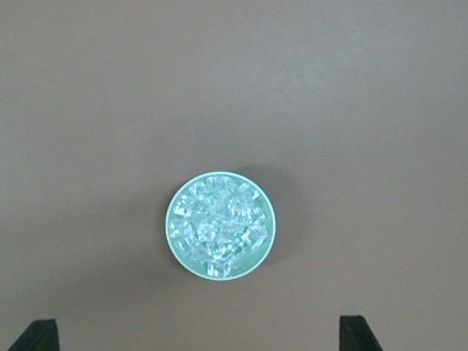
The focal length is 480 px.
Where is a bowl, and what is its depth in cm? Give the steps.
Position in the image: (220, 226)
Opposite edges: (165, 226), (275, 226)
Size in pixels = 275 - 165 = 110 px
Actual size ≈ 13.7 cm
Depth = focal length * actual size / size in pixels = 480 * 13.7 / 110 = 59.8 cm
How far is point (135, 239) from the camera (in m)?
0.634
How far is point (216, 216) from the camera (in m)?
0.601
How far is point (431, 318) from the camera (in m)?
0.631
